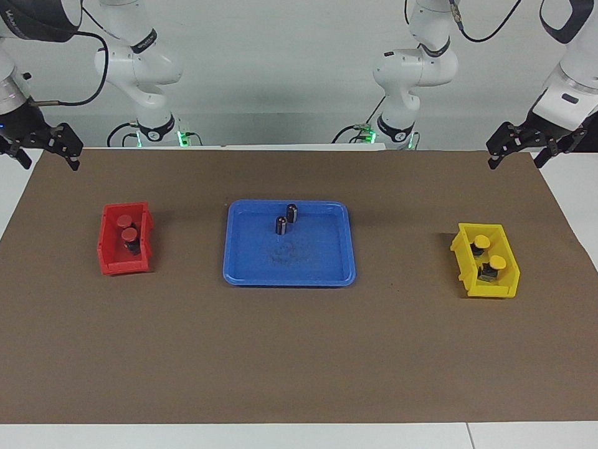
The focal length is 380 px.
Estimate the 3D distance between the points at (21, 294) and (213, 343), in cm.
49.7
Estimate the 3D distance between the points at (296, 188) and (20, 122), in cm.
72.5
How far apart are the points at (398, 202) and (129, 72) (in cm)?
86.9
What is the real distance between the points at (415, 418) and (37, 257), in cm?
98.4
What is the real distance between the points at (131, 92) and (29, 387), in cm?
82.6
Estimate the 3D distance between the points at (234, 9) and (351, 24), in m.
0.47
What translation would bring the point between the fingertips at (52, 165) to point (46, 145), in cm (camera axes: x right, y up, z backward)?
3.2, 2.3, 7.1
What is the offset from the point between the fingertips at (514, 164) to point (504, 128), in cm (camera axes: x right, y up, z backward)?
-6.8, 5.0, 8.2
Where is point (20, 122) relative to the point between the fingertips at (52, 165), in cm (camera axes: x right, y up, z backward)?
3.0, 4.6, 13.6
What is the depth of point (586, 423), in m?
0.80
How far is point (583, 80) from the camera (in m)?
0.54
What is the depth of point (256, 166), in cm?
120.2
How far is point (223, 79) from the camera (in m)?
1.73
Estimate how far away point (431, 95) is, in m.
1.84
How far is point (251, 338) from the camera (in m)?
0.89
